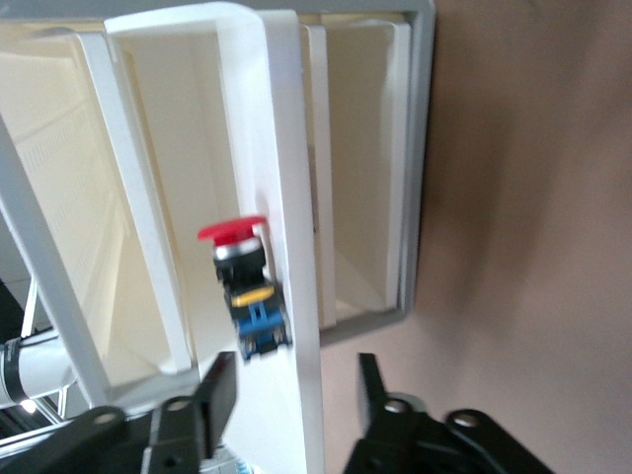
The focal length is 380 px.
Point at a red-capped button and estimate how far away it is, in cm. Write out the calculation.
Position in the image: (227, 232)
Opposite edges: (199, 239), (253, 227)
Apparent size = √((253 − 199)² + (239 − 227)²) = 55 px
Real size ≈ 2.8 cm
Distance from the camera = focal length × real size ÷ apparent size = 380 × 2.8 ÷ 55 = 19.3 cm
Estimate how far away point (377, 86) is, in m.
0.31
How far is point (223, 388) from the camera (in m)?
0.15
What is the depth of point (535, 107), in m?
0.21
